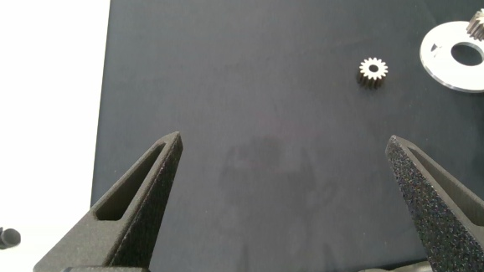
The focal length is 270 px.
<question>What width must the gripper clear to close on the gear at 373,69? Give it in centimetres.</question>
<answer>4.2 cm</answer>
